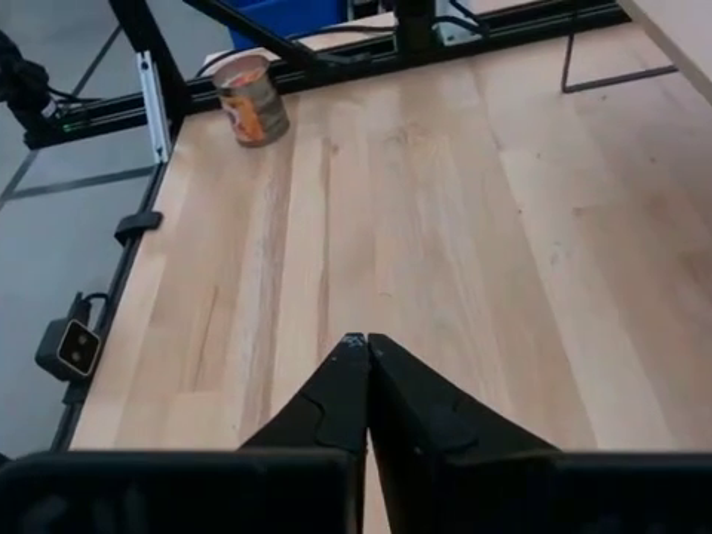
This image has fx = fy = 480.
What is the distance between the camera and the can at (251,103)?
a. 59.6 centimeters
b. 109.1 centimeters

a

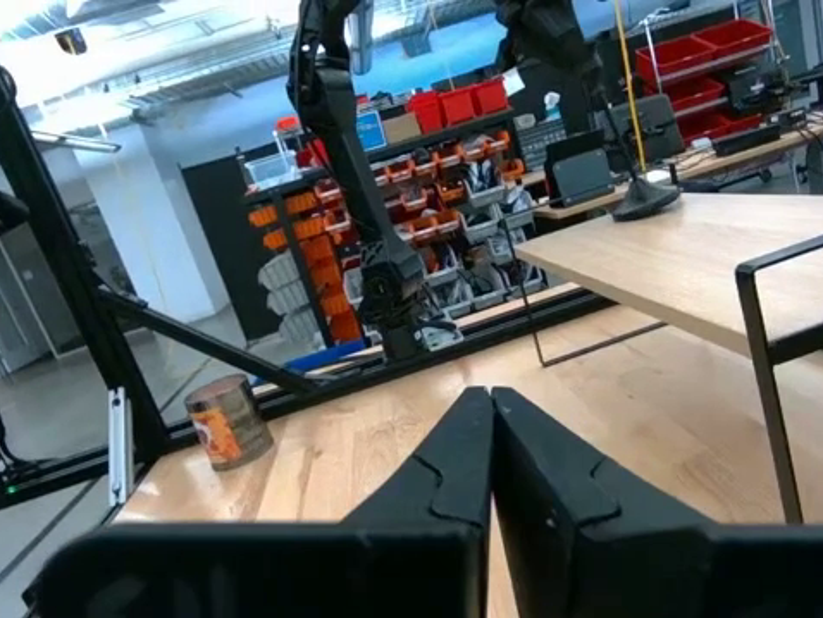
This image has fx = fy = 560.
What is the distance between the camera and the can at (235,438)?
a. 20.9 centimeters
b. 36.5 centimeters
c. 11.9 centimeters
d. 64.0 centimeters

d

